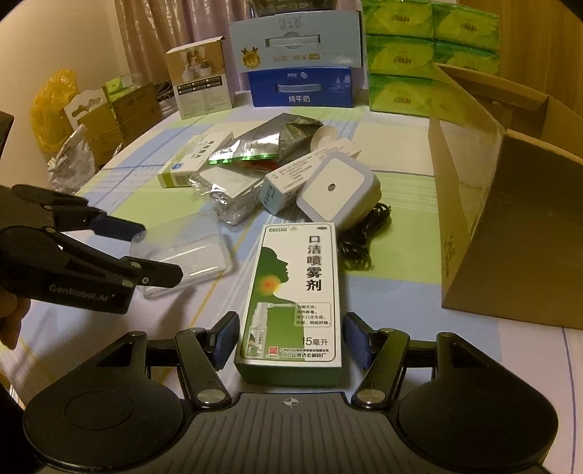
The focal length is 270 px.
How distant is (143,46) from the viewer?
1.285 m

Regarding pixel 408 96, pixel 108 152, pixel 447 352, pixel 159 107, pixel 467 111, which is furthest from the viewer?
pixel 159 107

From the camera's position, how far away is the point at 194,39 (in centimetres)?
120.2

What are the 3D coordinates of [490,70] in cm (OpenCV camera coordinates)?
(36.8, -33.4, 31.3)

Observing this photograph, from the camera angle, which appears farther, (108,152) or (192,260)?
(108,152)

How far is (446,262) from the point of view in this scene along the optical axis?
180 millimetres

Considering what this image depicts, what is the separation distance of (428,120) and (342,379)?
19.87 inches

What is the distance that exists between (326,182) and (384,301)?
11.3cm

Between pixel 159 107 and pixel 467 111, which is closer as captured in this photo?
pixel 467 111

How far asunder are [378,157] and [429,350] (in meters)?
0.312

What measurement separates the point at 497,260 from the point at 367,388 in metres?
0.126

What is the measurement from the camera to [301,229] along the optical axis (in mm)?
181

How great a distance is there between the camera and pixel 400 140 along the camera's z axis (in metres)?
0.374

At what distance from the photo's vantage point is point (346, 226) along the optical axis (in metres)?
0.216

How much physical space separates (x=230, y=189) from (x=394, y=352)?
22.5cm

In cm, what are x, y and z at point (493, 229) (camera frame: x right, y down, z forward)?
(10.9, -1.2, 11.7)

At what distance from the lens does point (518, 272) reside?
12.5cm

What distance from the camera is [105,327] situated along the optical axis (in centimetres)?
19.0

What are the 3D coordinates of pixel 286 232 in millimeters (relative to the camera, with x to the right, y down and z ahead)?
(-3, -13, 179)

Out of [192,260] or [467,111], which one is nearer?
[467,111]

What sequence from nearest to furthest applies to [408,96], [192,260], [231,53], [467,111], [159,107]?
[467,111] → [192,260] → [408,96] → [231,53] → [159,107]

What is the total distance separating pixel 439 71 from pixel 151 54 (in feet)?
6.424

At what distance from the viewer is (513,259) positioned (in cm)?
12.1
